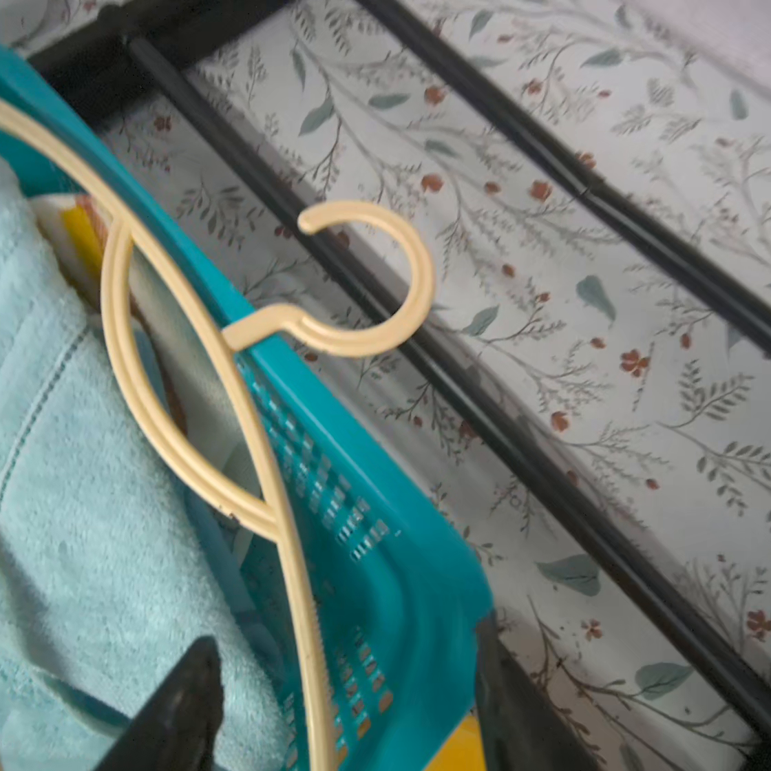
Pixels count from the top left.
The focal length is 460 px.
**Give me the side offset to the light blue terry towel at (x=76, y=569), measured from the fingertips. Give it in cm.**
left: 9cm

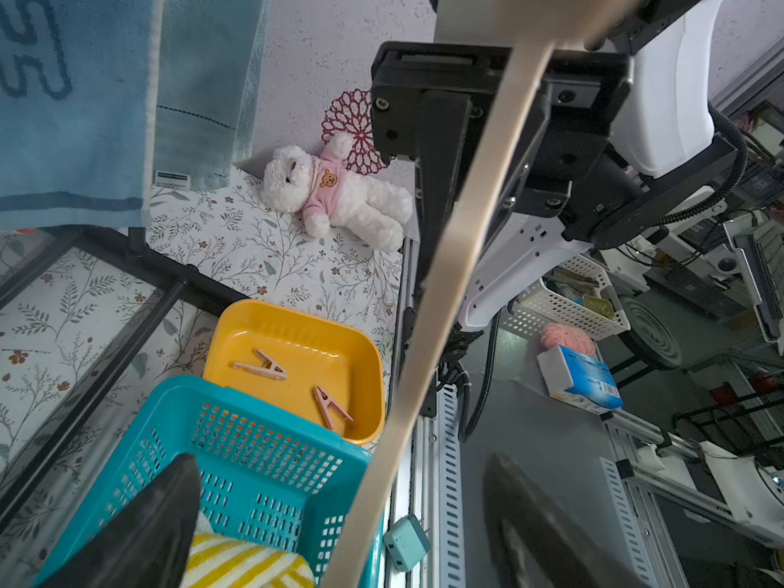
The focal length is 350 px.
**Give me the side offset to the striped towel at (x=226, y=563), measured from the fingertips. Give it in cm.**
left: 10cm

